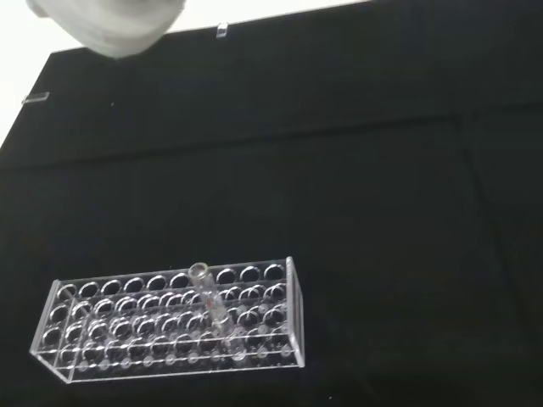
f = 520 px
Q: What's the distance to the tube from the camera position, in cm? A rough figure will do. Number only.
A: 44
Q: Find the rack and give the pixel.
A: (128, 335)
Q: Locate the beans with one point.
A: No beans in view
